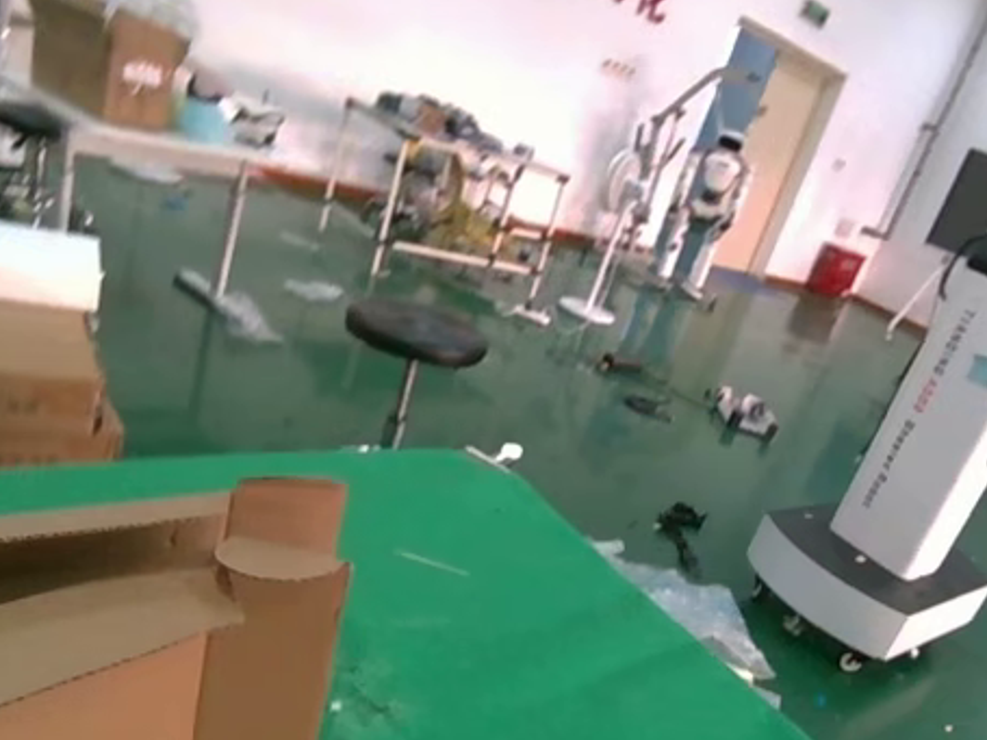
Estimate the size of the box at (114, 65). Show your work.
True span: about 41.0 cm
Opposite edges: (35, 31), (173, 90)
Apparent span = sqrt((173 - 35)^2 + (90 - 31)^2) = 150 px
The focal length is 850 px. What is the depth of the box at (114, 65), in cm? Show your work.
Depth = focal length * true span / apparent span = 850 * 41.0 / 150 = 232.3 cm
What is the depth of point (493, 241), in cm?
484.1
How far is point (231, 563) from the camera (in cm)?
31.1
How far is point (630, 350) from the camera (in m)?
4.541
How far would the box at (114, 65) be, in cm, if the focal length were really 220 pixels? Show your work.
Depth = focal length * true span / apparent span = 220 * 41.0 / 150 = 60.1 cm
